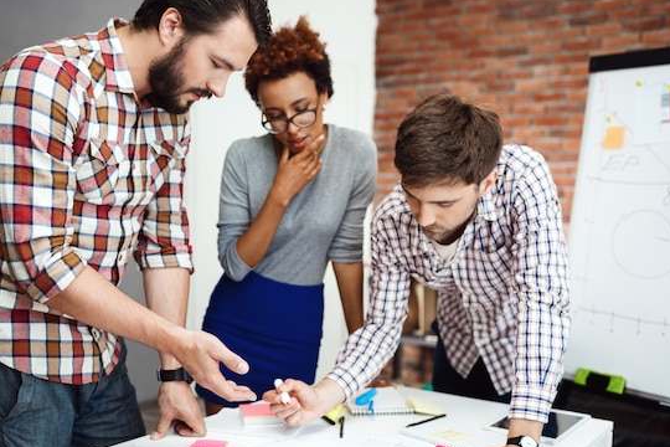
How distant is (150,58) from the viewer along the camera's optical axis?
1.28 meters

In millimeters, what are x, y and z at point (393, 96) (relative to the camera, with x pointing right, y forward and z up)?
(413, 4758, 891)

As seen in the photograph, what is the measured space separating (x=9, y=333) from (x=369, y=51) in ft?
13.0

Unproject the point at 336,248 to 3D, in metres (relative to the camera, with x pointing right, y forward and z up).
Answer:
(0.01, 1.92, -0.07)

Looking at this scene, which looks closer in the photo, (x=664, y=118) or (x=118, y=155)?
(x=118, y=155)

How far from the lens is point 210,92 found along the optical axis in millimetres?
1334

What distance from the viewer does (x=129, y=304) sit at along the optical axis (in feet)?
3.68

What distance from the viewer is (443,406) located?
164cm

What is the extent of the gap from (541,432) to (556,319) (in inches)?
9.2

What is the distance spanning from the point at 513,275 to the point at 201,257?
94.1 inches

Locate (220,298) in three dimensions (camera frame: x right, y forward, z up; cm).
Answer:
(-33, 193, -22)

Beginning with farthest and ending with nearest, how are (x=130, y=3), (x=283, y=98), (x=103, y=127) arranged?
(x=130, y=3), (x=283, y=98), (x=103, y=127)

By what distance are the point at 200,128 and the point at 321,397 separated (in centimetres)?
241

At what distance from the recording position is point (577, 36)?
13.4 ft

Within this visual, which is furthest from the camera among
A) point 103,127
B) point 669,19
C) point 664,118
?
point 669,19

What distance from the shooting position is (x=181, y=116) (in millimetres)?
1443

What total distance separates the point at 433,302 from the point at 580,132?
1.35 metres

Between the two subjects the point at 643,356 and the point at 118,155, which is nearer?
the point at 118,155

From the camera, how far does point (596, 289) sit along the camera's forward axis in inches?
85.2

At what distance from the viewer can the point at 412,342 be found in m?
4.14

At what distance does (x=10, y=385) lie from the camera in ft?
3.99

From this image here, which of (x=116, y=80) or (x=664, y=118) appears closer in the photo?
(x=116, y=80)

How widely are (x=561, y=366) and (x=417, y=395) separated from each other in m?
0.42
